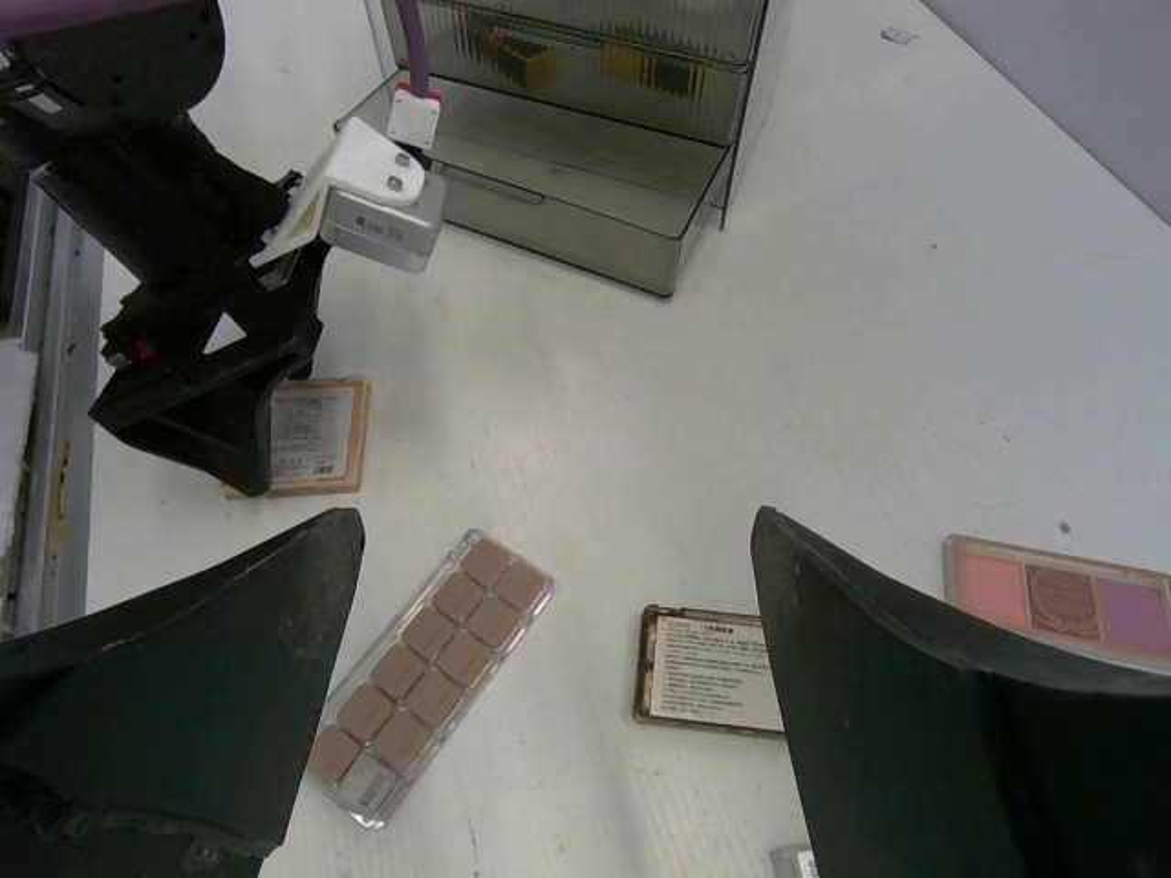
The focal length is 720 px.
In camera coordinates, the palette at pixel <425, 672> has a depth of 32.0 cm.
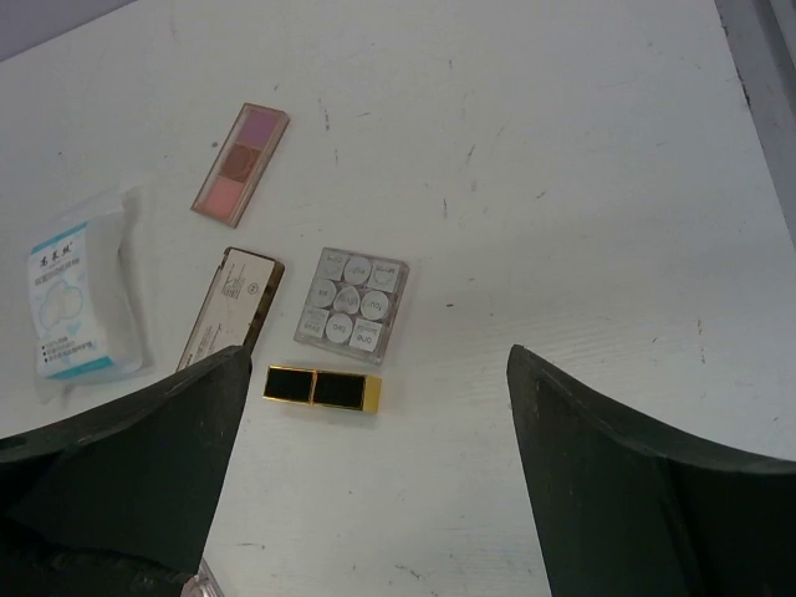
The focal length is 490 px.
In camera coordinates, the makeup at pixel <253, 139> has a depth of 40.4 cm.
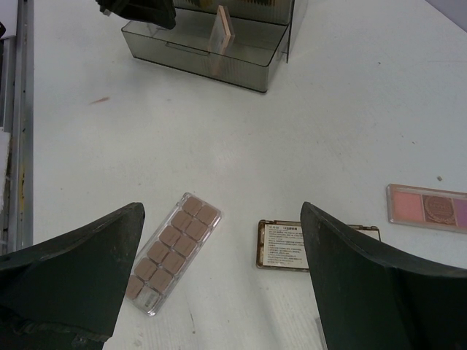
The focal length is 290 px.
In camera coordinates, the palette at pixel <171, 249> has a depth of 31.0 cm.
